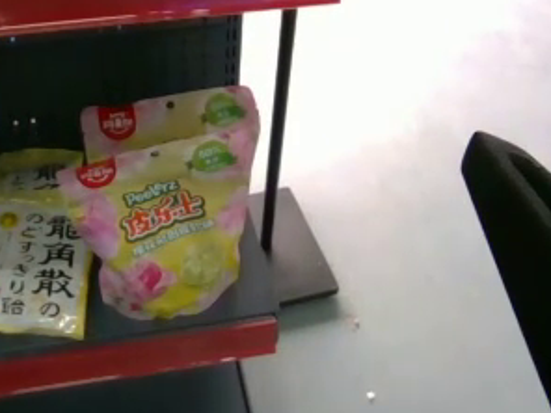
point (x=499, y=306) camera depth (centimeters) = 149.0
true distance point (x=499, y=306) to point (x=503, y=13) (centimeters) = 130.6
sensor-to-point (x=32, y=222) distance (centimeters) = 69.0
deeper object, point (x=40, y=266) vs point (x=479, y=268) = point (x=479, y=268)
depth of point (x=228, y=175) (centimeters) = 57.3
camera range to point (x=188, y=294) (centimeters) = 64.5
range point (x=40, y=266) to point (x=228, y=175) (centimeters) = 24.8
